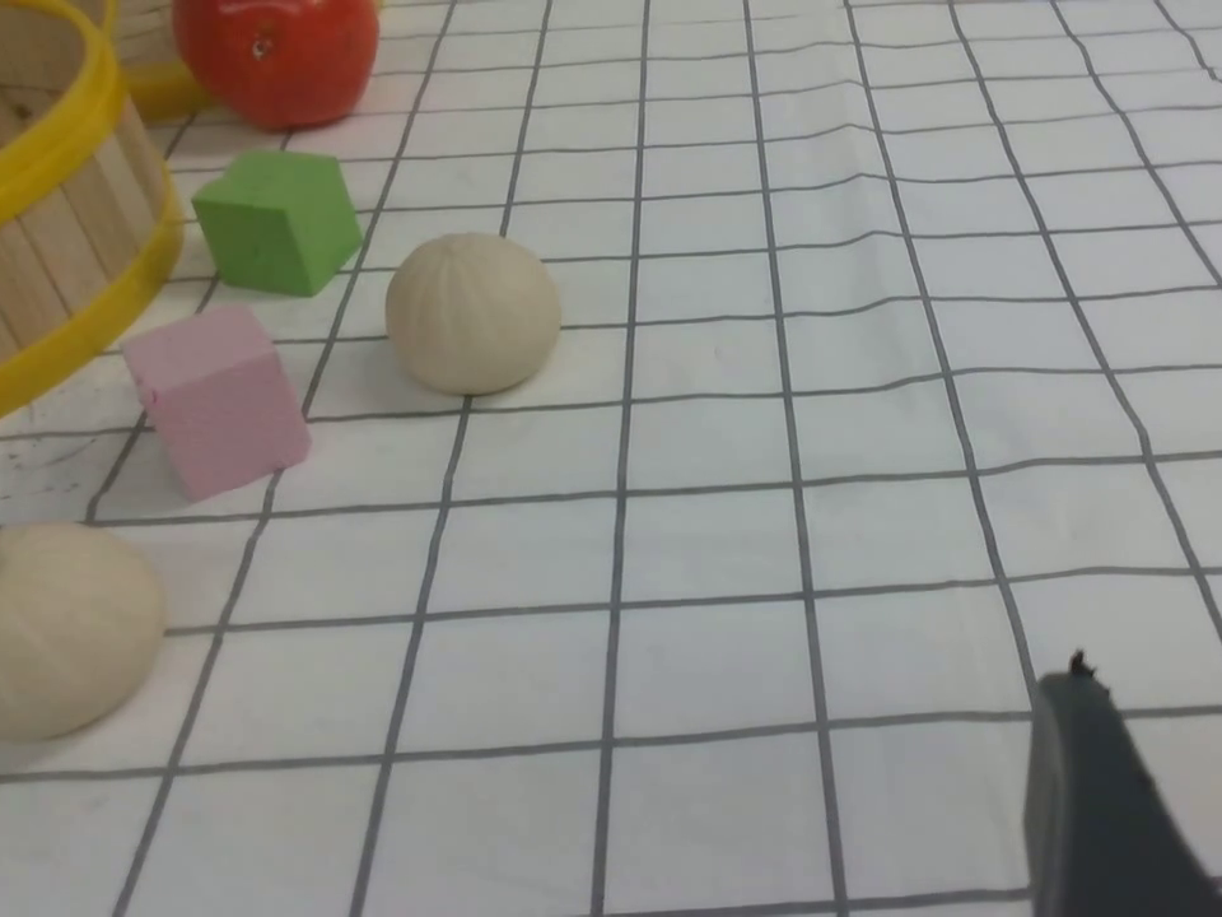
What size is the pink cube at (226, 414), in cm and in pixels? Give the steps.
Real size ≈ 4.7 cm
Endpoints: (187, 319), (253, 480)
Size in the image = √((253 - 187)² + (480 - 319)²) = 174 px
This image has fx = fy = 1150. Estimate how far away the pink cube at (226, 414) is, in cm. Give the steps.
Distance from the camera = focal length × real size / size in the image = 1150 × 4.7 / 174 = 31.1 cm
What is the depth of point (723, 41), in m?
0.531
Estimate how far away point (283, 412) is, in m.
0.318
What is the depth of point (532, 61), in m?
0.520
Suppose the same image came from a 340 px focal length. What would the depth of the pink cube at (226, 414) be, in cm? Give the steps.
Distance from the camera = focal length × real size / size in the image = 340 × 4.7 / 174 = 9.2 cm
